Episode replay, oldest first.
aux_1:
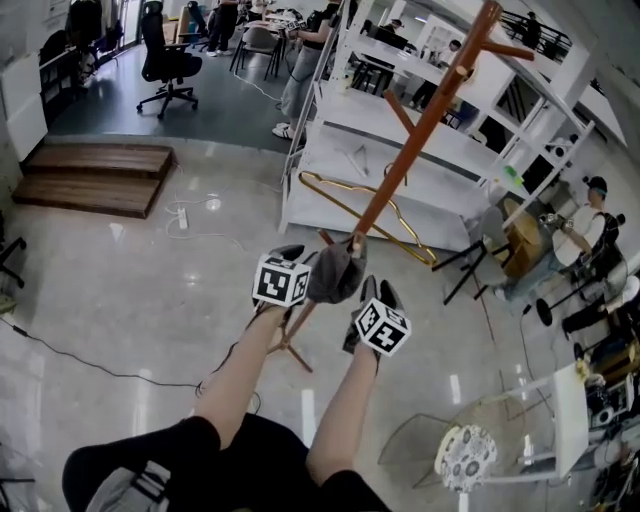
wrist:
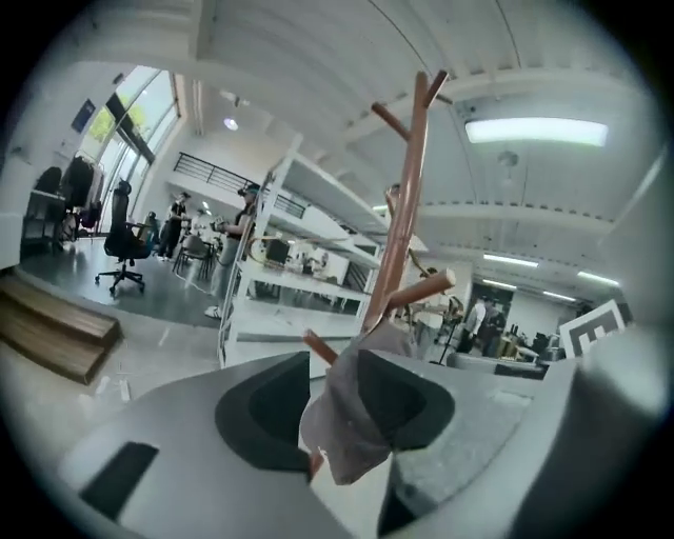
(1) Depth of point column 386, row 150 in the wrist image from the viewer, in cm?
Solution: ~181 centimeters.
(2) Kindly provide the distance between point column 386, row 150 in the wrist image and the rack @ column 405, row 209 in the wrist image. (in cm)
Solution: ~229 centimeters.
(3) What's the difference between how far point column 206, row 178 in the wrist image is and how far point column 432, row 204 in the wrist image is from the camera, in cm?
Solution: ~176 centimeters.
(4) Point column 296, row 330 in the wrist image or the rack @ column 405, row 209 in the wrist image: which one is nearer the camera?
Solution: The rack @ column 405, row 209 in the wrist image.
